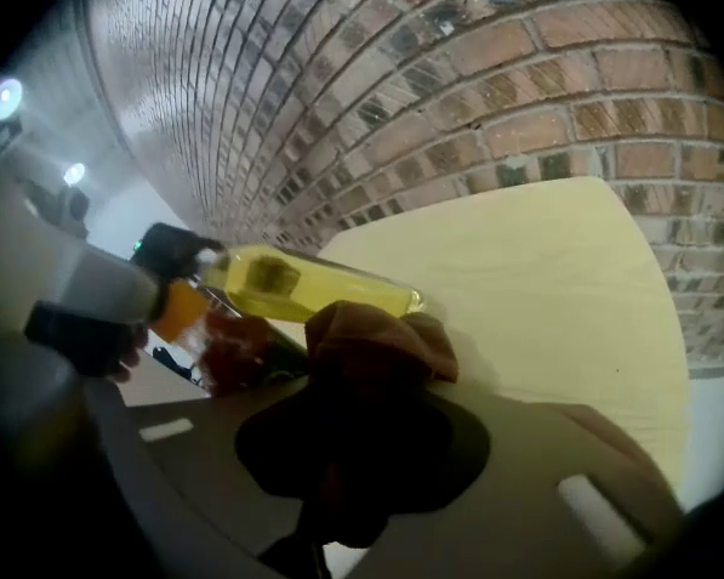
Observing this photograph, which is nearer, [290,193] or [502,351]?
[502,351]

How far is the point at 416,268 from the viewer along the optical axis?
0.218 metres

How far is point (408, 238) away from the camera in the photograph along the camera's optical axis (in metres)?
0.280

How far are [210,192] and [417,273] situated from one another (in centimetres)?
133.4

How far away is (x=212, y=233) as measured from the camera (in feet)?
6.150

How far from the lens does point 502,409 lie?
8.1cm

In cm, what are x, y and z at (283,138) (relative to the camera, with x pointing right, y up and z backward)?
(-19.4, 36.2, -34.6)

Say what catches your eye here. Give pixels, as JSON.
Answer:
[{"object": "clear bottle", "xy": [307, 287]}, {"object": "wooden table", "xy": [548, 282]}, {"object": "bunched brown cloth", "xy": [378, 342]}]

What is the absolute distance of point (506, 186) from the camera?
213 mm

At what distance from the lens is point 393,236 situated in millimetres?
316

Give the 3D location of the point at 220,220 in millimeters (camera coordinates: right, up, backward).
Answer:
(-1136, 538, -1199)

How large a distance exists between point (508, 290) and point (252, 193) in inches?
33.13

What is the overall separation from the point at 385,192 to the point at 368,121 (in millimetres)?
140

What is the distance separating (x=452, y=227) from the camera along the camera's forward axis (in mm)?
229

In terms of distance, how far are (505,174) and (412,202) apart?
0.174 metres

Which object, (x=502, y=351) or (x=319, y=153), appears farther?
(x=319, y=153)

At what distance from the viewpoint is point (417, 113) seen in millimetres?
197

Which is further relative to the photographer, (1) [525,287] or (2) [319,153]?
(2) [319,153]
